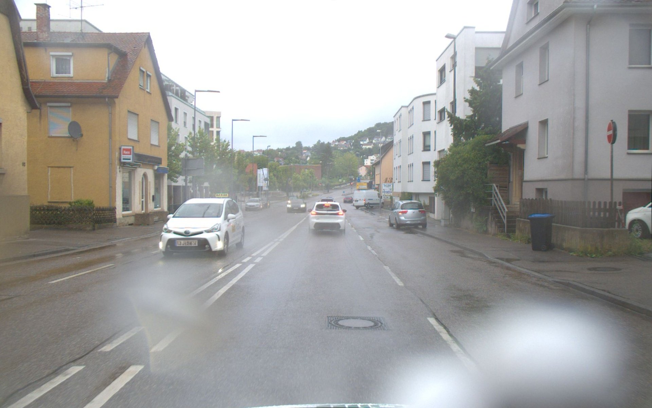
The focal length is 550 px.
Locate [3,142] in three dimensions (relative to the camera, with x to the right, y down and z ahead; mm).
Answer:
(-11062, -1857, 18499)

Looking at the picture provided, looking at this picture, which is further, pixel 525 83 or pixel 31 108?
pixel 525 83

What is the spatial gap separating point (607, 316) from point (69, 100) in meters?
27.2

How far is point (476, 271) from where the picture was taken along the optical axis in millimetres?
12641

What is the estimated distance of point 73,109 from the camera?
1106 inches

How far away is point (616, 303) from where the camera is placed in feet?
28.2

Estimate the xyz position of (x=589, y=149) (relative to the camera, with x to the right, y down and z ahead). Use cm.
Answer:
(896, -171, 1901)

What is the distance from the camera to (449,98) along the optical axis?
37.0m

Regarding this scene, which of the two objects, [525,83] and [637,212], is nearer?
[637,212]

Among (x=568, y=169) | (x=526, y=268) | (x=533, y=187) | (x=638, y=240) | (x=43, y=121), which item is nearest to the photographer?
(x=526, y=268)

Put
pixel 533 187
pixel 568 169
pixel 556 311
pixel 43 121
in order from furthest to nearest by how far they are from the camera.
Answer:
pixel 43 121, pixel 533 187, pixel 568 169, pixel 556 311

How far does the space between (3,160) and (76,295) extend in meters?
11.9

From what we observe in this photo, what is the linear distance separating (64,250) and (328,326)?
13.3 m

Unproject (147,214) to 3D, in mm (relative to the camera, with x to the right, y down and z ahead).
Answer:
(-10659, 733, 31833)

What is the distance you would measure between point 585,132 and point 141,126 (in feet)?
77.7

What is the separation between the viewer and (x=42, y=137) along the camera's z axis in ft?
90.3

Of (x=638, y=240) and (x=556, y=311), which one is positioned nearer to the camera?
(x=556, y=311)

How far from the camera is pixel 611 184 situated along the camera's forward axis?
1899cm

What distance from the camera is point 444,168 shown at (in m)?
26.1

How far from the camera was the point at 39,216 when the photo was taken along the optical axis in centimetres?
2568

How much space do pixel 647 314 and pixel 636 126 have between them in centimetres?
1391

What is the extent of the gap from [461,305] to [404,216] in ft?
73.4

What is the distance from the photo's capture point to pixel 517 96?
25194 millimetres
